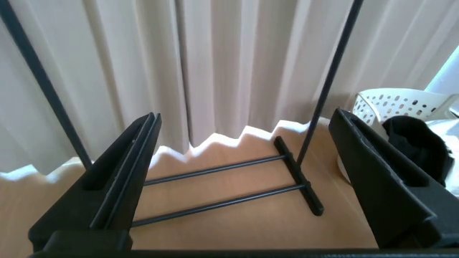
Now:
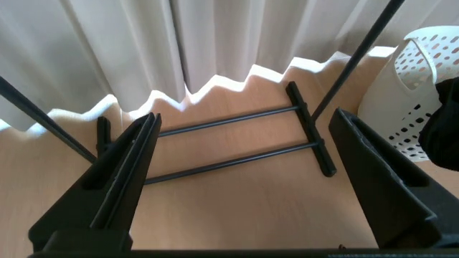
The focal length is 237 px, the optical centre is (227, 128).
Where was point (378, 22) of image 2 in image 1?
[328, 81]
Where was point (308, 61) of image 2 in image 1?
[292, 123]
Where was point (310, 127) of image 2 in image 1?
[297, 172]
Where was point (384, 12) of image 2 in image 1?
[330, 75]
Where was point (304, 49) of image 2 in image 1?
[287, 113]
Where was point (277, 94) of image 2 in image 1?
[266, 148]
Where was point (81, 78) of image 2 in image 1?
[105, 131]
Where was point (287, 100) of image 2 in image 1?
[275, 152]
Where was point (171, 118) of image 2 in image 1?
[174, 167]
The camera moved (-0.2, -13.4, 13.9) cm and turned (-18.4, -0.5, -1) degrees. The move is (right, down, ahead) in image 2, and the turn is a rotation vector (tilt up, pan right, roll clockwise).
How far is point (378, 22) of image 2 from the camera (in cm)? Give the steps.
Same point in image 1: (328, 81)
Lens distortion: small
Without the rotation = (328, 81) rotated by (18.4, 0.5, 1) degrees = (345, -5)
Parallax in x = 345 − 378 = -33 px
Pixels from centre = 345 − 227 = 118 px
Depth = (focal length × move right − pixels from centre × move ahead) / parallax = (237 × (-0.2) − 118 × 13.9) / (-33) = (-47.4 − 1640.2) / (-33) = -1687.6 / (-33) = 51.1 cm
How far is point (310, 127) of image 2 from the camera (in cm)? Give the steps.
Same point in image 1: (297, 172)
Lens distortion: small
Without the rotation = (297, 172) rotated by (18.4, 0.5, 1) degrees = (299, 96)
Parallax in y = 96 − 127 = -31 px
Pixels from centre = 96 − 128 = -32 px
Depth = (focal length × move down − pixels from centre × move ahead) / parallax = (237 × (-13.4) − (-32) × 13.9) / (-31) = (-3175.8 − (-444.8)) / (-31) = -2731 / (-31) = 88.1 cm
